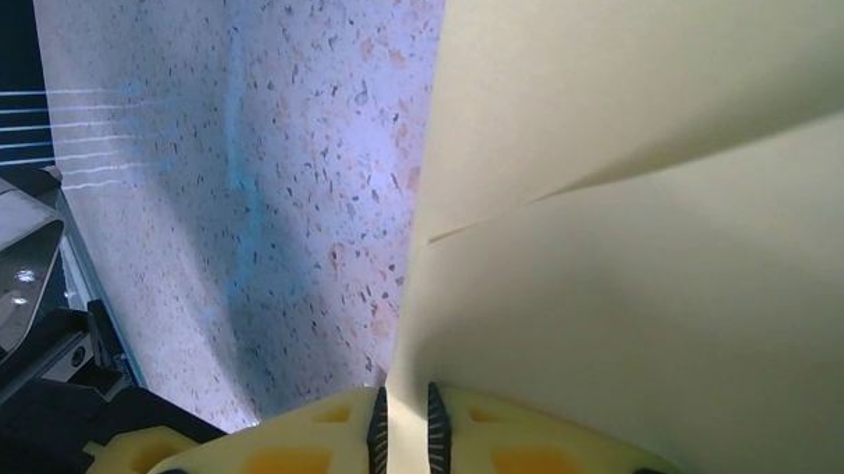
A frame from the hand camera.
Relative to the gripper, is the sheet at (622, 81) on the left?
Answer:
No.
